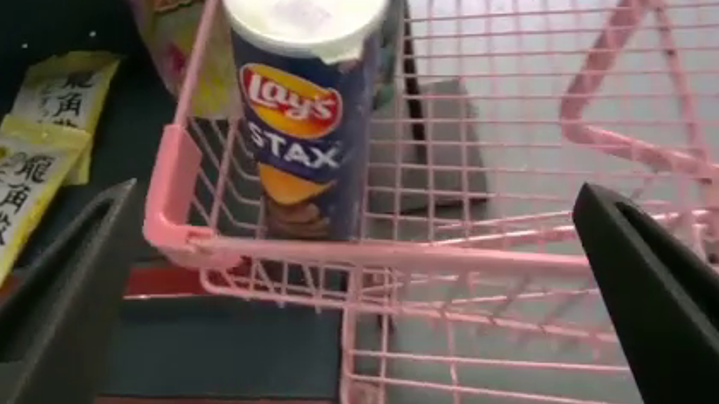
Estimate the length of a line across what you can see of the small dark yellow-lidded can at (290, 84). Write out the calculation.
Actual size ≈ 6.2 cm
Opposite edges: (238, 84), (374, 84)
Size in the image = 374 - 238 = 136 px
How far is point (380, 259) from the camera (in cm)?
25.7
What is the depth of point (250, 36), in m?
0.22
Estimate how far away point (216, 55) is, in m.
0.54
